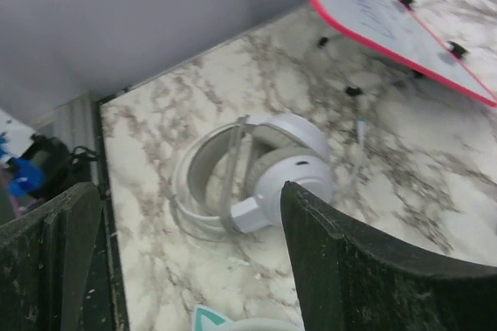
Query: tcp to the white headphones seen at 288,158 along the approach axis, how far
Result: roughly 18.3 centimetres
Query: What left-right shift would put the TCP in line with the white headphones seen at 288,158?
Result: right: 10.5 centimetres
